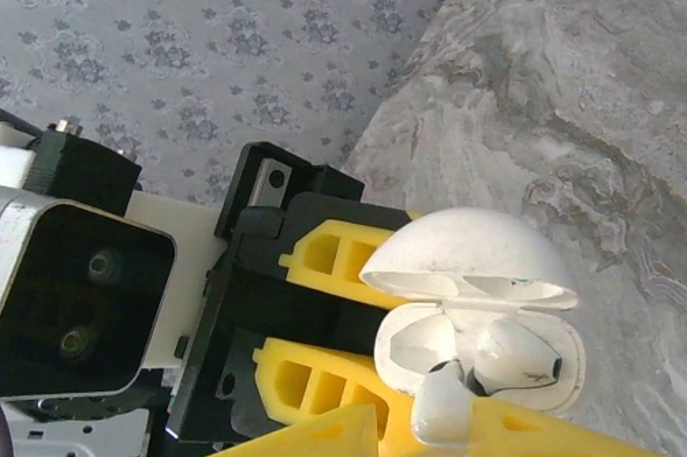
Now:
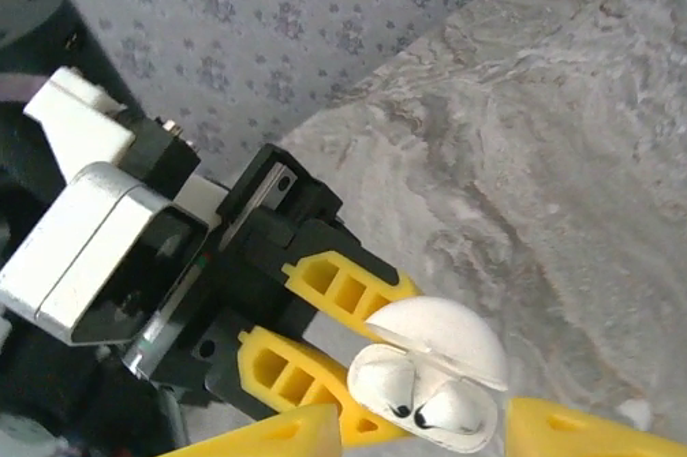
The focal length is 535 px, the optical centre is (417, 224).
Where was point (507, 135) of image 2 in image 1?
[576, 44]
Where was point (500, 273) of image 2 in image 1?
[615, 207]
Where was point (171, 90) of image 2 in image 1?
[239, 140]
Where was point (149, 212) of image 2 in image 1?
moved
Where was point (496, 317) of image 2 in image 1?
[625, 262]
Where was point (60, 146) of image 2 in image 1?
out of view
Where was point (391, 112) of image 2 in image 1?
[448, 74]
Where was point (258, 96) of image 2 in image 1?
[320, 113]
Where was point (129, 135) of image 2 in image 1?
moved
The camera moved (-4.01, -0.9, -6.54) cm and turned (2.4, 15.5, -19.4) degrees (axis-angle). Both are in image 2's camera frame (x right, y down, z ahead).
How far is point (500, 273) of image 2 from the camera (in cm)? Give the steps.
In image 1: (615, 207)
Lens distortion: small
Without the rotation = (615, 207) rotated by (-2.4, -15.5, 19.4) degrees = (456, 269)
Shift in x = 456 − 500 = -44 px
Pixels from centre = 456 − 417 = 39 px
Depth = (focal length × move right − pixels from centre × move ahead) ÷ shift = (535 × (-4.01) − 39 × (-6.54)) ÷ (-44) = (-2145.35 − (-255.06)) ÷ (-44) = -1890.29 ÷ (-44) = 43.0 cm
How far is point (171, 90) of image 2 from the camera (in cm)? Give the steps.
In image 1: (239, 140)
Lens distortion: small
Without the rotation = (239, 140) rotated by (-2.4, -15.5, 19.4) degrees = (105, 66)
Shift in x = 105 − 171 = -66 px
Pixels from centre = 105 − 417 = -312 px
Depth = (focal length × move right − pixels from centre × move ahead) ÷ shift = (535 × (-4.01) − (-312) × (-6.54)) ÷ (-66) = (-2145.35 − 2040.48) ÷ (-66) = -4185.83 ÷ (-66) = 63.4 cm
